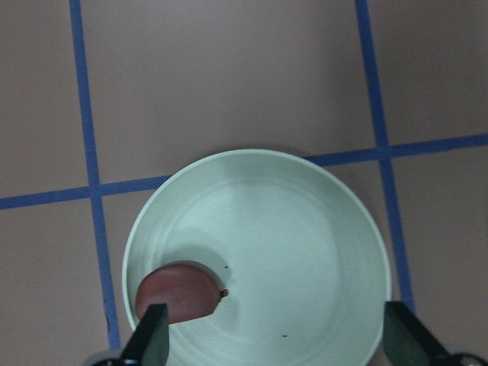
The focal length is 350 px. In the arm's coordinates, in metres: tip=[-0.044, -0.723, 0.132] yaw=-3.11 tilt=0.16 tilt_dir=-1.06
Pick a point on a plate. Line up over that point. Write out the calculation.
Plate: pixel (292, 243)
Spot straight below the gripper: (273, 261)
Gap right in the picture ≈ 0.015 m
Gap up in the picture ≈ 0.015 m
Picture right, in the arm's axes = (cos(yaw), sin(yaw)) = (cos(-3.11), sin(-3.11)) = (-1.000, -0.032)
Picture up, in the arm's axes = (-sin(yaw), cos(yaw)) = (0.032, -1.000)
Move = gap right × picture right + gap up × picture up = 0.015 × (-1.000, -0.032) + 0.015 × (0.032, -1.000) = (-0.015, -0.015) m
Target = tip + move = (-0.044, -0.723) + (-0.015, -0.015) = (-0.059, -0.738) m
Distance to move = √((-0.015)² + (-0.015)²) = 0.021 m
Lined up to begin with (within 0.02 m)? 0.021 ≥ 0.02, so no
